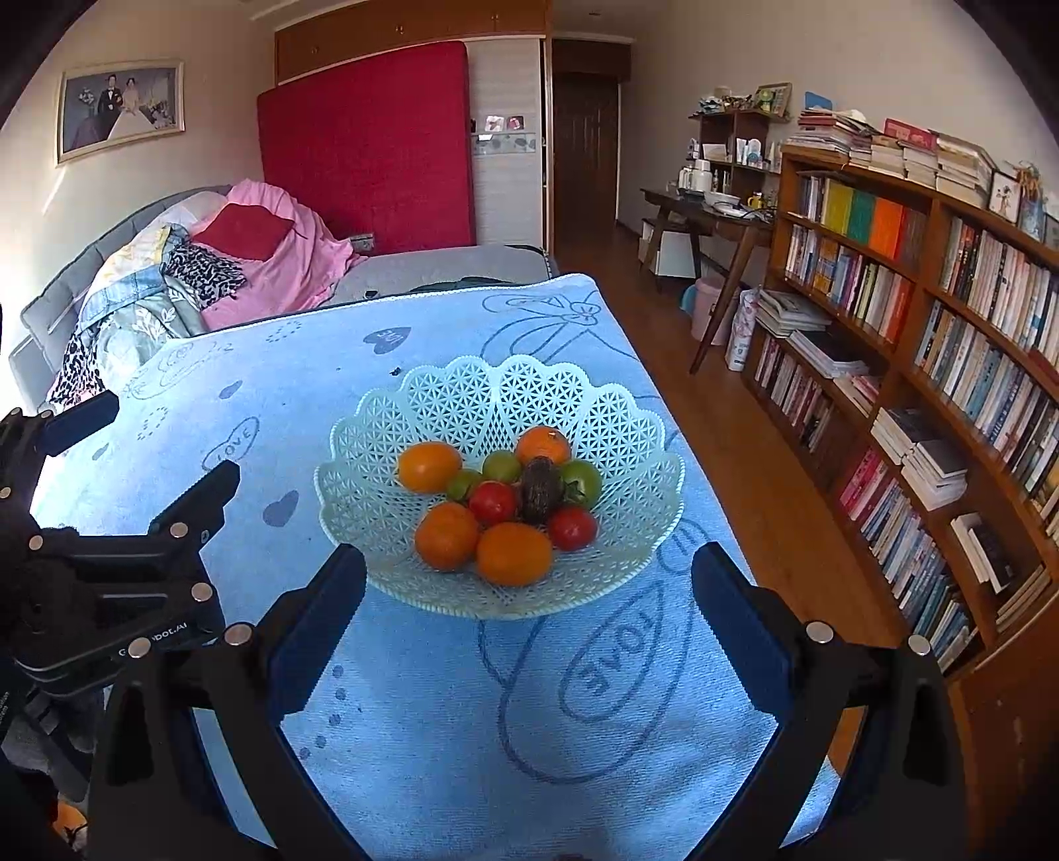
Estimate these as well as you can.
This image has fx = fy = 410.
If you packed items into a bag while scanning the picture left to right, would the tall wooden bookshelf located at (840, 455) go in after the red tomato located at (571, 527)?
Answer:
Yes.
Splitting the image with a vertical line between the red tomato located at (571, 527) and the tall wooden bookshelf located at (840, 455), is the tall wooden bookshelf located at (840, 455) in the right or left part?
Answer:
Right.
